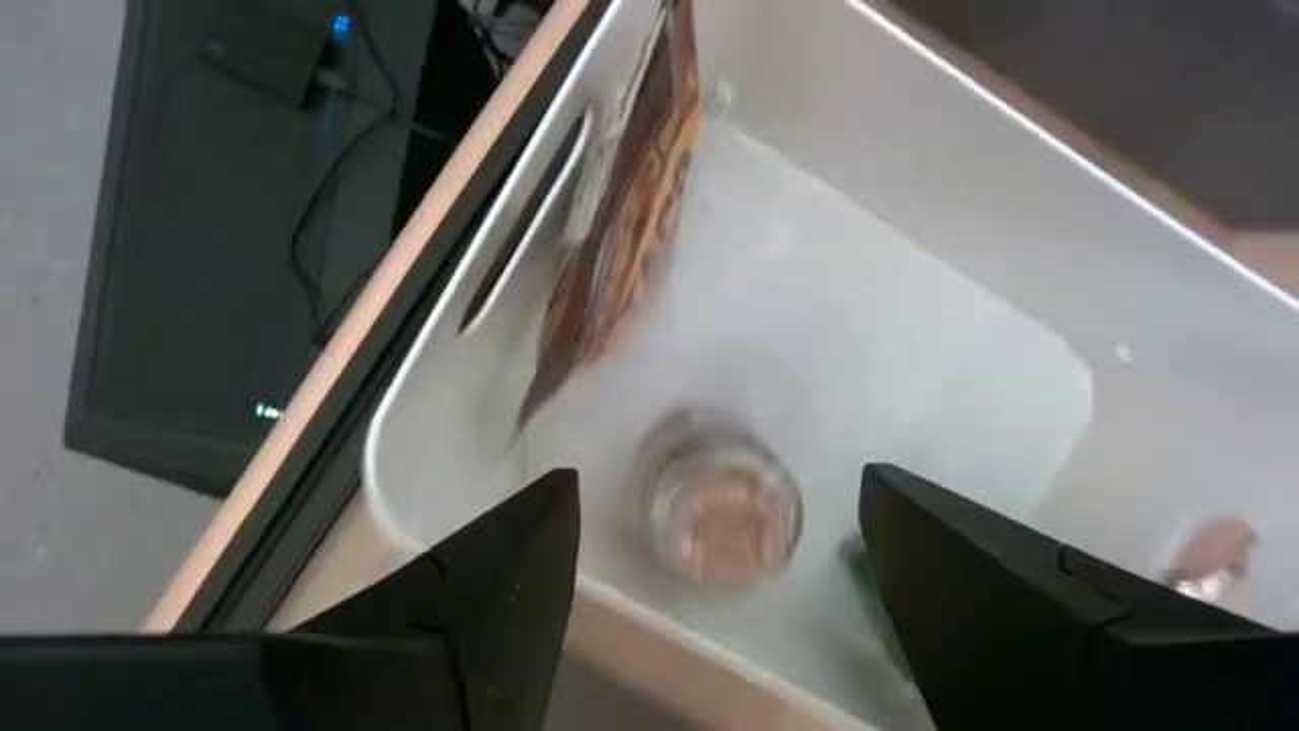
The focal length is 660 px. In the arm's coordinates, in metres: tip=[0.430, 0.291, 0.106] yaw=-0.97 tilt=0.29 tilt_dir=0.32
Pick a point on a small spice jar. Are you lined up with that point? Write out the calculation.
Small spice jar: at (715, 494)
Spot straight below the gripper: (684, 443)
Offset right in the image: about 0.007 m
Offset up in the image: about -0.012 m
Image right, in the arm's axes = (cos(yaw), sin(yaw)) = (cos(-0.97), sin(-0.97)) = (0.565, -0.825)
Image up, in the arm's axes = (-sin(yaw), cos(yaw)) = (0.825, 0.565)
Move = offset right * image right + offset up * image up = 0.007 * (0.565, -0.825) + (-0.012) * (0.825, 0.565) = (-0.006, -0.013) m
New position = tip + move = (0.430, 0.291) + (-0.006, -0.013) = (0.424, 0.278) m
Length of the move = sqrt((-0.006)^2 + (-0.013)^2) = 0.014 m
Lined up (within 0.02 m)? 0.014 < 0.02, so yes
